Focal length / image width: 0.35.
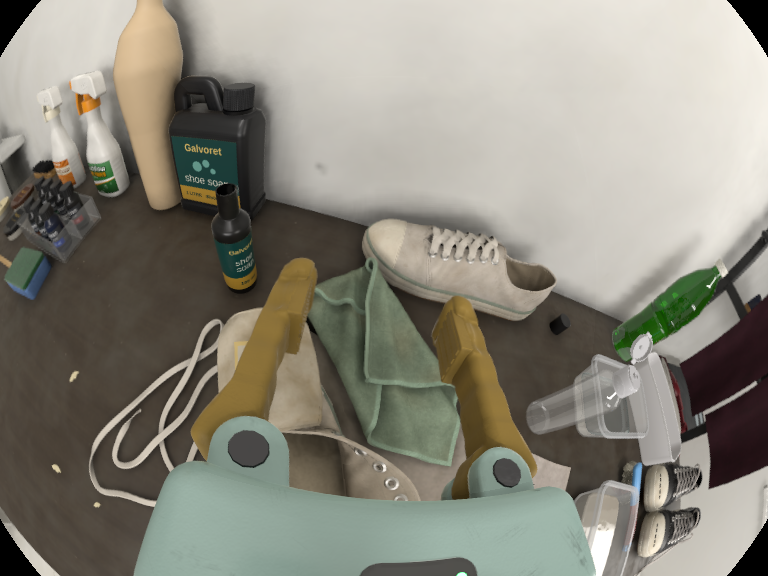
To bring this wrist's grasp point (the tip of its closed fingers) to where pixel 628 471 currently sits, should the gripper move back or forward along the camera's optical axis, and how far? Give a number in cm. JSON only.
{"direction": "forward", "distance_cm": 9.5}

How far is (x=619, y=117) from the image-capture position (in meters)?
0.187

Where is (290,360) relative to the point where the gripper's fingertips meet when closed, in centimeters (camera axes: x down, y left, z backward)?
(4.3, 6.3, -4.2)

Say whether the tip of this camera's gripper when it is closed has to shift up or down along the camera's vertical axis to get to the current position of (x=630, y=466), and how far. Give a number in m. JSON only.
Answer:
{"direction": "down", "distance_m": 0.281}

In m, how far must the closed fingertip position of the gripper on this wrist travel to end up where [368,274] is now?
0.188

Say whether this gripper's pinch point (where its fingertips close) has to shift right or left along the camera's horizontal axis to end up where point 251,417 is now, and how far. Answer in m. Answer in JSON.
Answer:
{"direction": "left", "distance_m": 0.028}

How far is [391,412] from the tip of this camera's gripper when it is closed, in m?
0.145

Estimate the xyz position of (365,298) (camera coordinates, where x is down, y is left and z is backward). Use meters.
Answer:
(0.011, 0.020, -0.295)

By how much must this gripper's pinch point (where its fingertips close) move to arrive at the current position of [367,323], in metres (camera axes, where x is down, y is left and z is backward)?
(0.025, 0.013, -0.118)

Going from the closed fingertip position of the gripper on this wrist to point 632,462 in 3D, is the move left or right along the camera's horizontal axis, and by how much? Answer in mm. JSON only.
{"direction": "right", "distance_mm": 419}

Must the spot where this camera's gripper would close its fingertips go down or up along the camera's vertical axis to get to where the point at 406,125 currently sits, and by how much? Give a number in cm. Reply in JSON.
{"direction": "up", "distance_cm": 19.1}

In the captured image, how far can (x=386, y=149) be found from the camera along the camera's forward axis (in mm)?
293

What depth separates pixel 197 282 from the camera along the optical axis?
0.259m

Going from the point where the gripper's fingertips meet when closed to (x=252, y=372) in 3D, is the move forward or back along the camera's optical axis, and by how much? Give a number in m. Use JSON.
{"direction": "back", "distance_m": 0.069}

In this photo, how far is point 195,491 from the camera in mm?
26

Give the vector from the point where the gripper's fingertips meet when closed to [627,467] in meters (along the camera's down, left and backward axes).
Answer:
(0.281, -0.395, -0.101)

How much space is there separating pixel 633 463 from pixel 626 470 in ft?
0.087

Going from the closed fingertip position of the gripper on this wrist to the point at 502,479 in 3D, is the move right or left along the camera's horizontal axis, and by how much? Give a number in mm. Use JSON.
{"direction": "right", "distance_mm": 33}
